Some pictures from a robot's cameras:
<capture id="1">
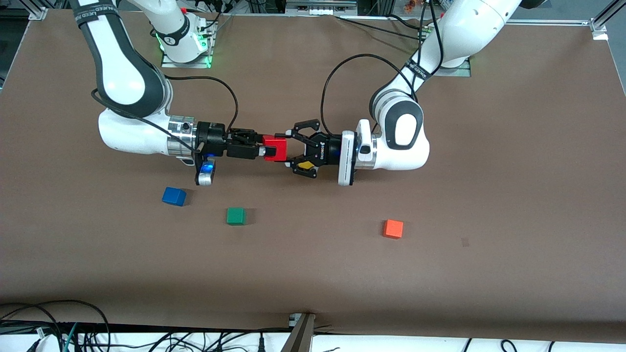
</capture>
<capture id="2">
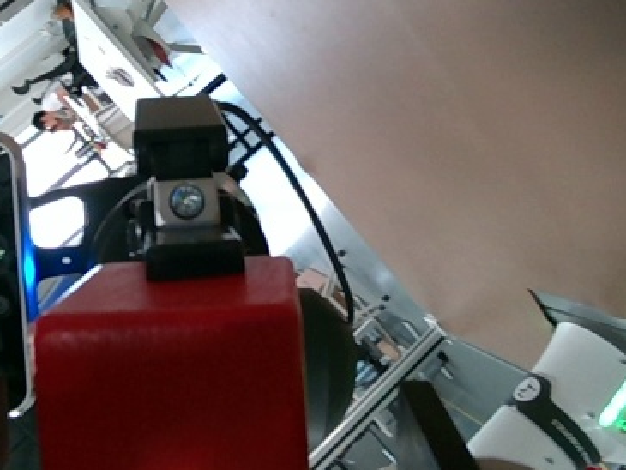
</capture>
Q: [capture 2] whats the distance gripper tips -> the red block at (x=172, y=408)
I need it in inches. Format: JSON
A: {"value_in": 1.0}
